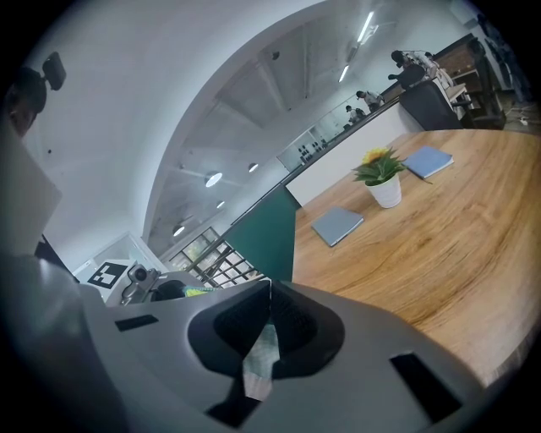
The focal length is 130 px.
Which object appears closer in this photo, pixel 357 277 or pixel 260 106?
pixel 357 277

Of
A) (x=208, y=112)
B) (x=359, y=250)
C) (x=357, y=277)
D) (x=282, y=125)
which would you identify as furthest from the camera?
(x=282, y=125)

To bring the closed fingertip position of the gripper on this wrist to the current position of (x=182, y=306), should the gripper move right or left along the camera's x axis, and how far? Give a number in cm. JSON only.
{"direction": "left", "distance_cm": 4.1}

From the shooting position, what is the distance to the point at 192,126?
1.12 metres

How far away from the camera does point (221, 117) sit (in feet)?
9.03

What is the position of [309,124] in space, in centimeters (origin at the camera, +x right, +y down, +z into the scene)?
(150.1, -362.3, 434.8)

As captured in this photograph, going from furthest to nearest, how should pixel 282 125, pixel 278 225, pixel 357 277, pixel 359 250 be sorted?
pixel 282 125, pixel 278 225, pixel 359 250, pixel 357 277

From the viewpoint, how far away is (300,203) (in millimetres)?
952

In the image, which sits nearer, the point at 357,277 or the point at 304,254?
the point at 357,277

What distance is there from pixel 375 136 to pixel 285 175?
15.913 feet

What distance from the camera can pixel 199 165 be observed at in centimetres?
341.8

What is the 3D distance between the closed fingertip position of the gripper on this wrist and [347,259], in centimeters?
30.6

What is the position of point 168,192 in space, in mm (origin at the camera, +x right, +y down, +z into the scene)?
(-2939, -671, 3037)

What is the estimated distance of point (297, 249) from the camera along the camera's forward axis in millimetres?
548

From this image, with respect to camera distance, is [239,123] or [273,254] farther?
[239,123]

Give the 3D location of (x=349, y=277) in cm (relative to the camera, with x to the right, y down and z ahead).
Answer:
(18.8, 15.0, 26.5)

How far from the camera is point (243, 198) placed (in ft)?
18.04

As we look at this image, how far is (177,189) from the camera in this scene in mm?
3277

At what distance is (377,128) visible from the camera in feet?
2.00

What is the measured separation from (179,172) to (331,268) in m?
3.94

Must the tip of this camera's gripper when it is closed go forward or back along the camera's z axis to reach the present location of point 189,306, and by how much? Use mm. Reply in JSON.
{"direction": "back", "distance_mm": 53}

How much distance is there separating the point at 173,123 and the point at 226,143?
308.2 centimetres

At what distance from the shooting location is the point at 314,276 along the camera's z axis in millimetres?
351

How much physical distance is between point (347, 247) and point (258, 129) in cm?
511.9

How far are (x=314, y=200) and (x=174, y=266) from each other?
551.8cm

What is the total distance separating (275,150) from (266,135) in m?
0.72

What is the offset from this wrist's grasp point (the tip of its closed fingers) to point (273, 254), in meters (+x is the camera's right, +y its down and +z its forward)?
(0.021, 0.308, 1.049)
